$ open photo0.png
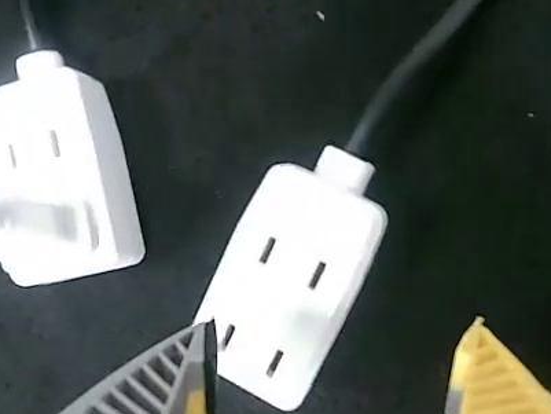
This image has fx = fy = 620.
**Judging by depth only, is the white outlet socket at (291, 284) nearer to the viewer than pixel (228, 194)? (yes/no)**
yes

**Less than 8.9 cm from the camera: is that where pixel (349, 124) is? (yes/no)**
no

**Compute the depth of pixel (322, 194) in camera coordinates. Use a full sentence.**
The estimated depth of pixel (322, 194) from the camera is 12.7 cm.

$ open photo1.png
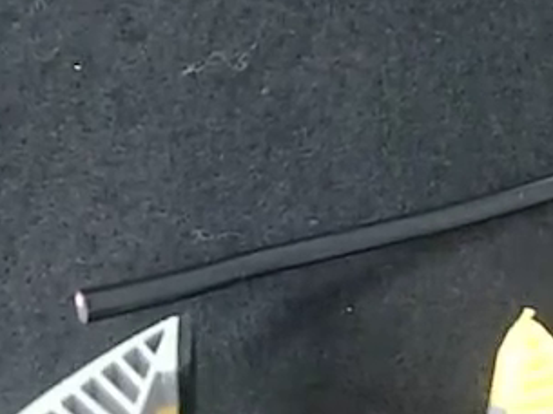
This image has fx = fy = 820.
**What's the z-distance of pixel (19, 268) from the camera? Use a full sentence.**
The camera is separated from pixel (19, 268) by 16.0 cm.

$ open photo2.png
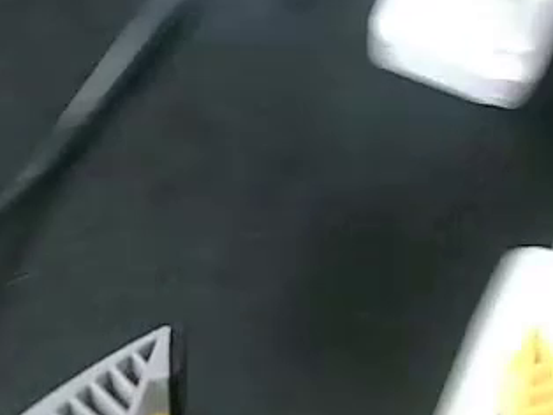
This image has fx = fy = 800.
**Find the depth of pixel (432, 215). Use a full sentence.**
Pixel (432, 215) is at a depth of 17.5 cm.

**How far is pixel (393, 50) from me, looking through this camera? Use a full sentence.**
Seen from the camera, pixel (393, 50) lies at a depth of 16.9 cm.

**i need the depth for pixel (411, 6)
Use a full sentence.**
The range from the camera to pixel (411, 6) is 16.2 cm.

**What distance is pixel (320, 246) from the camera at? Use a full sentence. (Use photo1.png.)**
Looking through the camera, pixel (320, 246) is about 15.7 cm away.

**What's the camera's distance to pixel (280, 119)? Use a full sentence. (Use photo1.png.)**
Seen from the camera, pixel (280, 119) lies at a depth of 16.9 cm.

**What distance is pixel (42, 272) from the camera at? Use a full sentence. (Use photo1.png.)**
The distance from the camera to pixel (42, 272) is 16.0 cm.

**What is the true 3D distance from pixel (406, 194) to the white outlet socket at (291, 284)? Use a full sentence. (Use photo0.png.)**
The distance of pixel (406, 194) from the white outlet socket at (291, 284) is about 4.2 cm.

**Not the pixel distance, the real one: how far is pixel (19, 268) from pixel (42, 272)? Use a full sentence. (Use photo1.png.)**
A string stretched from pixel (19, 268) to pixel (42, 272) would measure 0.5 cm.

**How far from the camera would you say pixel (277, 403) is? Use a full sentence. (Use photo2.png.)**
Pixel (277, 403) lies at roughly 17.1 cm from the camera.

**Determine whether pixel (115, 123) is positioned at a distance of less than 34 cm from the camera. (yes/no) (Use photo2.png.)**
yes

